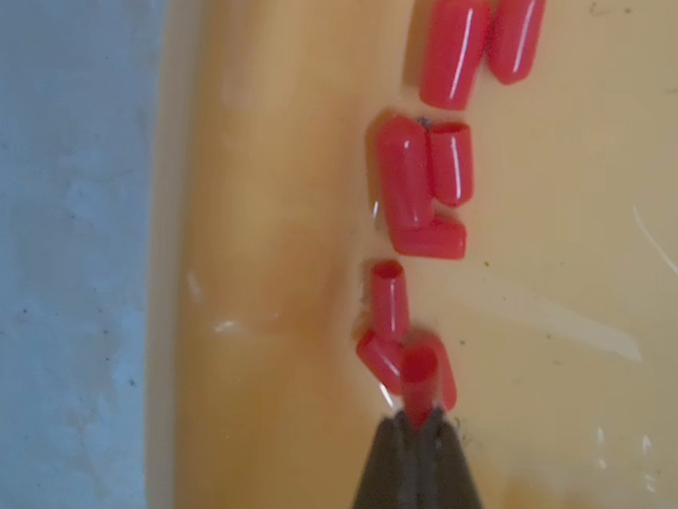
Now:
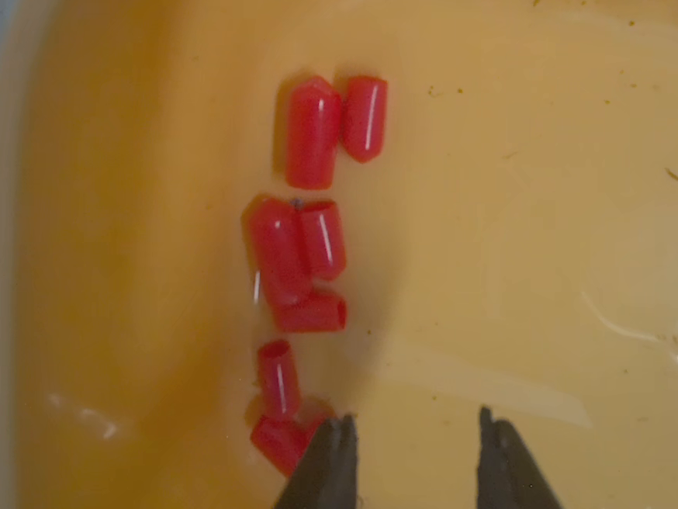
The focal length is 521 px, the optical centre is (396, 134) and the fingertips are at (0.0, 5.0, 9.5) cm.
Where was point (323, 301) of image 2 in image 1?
[445, 228]
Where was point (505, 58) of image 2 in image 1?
out of view
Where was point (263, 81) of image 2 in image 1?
out of view
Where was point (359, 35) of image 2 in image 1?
out of view
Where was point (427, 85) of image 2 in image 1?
[589, 2]
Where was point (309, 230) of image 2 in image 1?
[439, 152]
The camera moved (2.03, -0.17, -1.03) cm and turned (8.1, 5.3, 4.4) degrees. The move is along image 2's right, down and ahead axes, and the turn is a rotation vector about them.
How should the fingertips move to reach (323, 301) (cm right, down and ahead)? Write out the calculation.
In image 1: (445, 228)
Lens distortion: small
With the camera's turn undone = (445, 228) rotated by (-8.1, -5.3, -4.4) degrees = (408, 303)
Shift in x = 408 - 323 = 85 px
Pixels from centre = 408 - 396 = 12 px
Depth = (focal length * move right - pixels from centre * move ahead) / shift = (521 * 2.03 - 12 * (-1.03)) / 85 = (1057.63 - (-12.36)) / 85 = 1069.99 / 85 = 12.6 cm
Right of the camera ~ -1.8 cm
Down from the camera ~ 3.8 cm
From the fingertips = (right, down, depth) - fingertips = (-1.8, 3.8, 12.6) - (0.0, 5.0, 9.5) = (-1.8, -1.2, 3.1) cm
Would closing now pinch that exact spot? no
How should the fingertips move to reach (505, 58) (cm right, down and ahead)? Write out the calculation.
In image 1: out of view, so can't triangulate
Depth ~ 11.6 cm
Right of the camera = (x - centre x) * depth / focal length = (505 - 396) * 11.6 / 521 = 2.4 cm
Down from the camera = (y - centre y) * depth / focal length = (58 - 134) * 11.6 / 521 = -1.7 cm
From the fingertips = (right, down, depth) - fingertips = (2.4, -1.7, 11.6) - (0.0, 5.0, 9.5) = (2.4, -6.7, 2.1) cm
Would closing now pinch that exact spot? no
